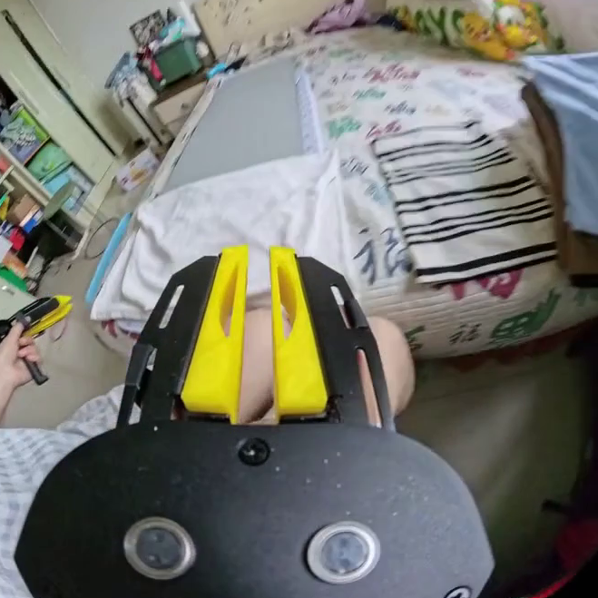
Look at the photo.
**For this image, is the camera closer to point column 436, row 283 or not, when compared with point column 266, row 226?
[A] No
[B] Yes**
[B]

**More than 50 in between the camera and point column 137, row 133?
[A] Yes
[B] No**
[A]

**Need the camera-distance difference: point column 78, row 258 minus point column 380, row 193.
[A] 43.1 in
[B] 74.1 in**
[A]

